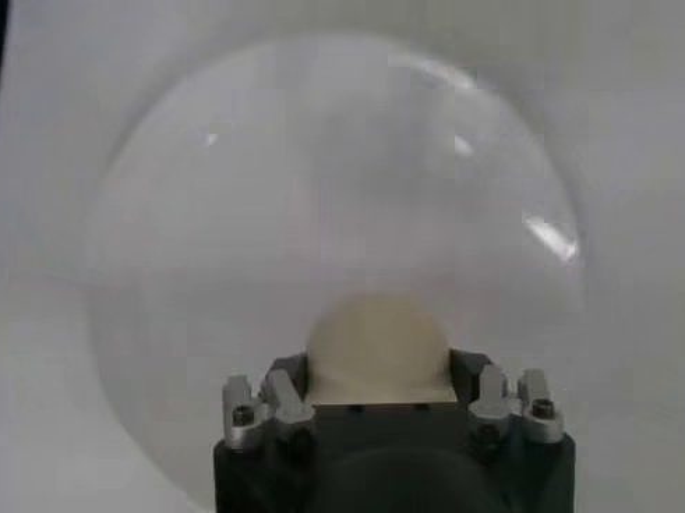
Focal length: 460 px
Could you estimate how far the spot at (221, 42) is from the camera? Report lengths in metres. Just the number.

0.329

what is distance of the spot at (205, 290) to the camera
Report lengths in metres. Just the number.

0.313

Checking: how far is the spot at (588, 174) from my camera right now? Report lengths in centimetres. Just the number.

32.2

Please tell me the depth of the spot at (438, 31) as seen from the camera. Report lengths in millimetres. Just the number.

330

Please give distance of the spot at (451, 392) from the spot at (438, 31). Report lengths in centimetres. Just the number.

25.4

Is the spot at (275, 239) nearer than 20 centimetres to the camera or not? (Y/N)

N.

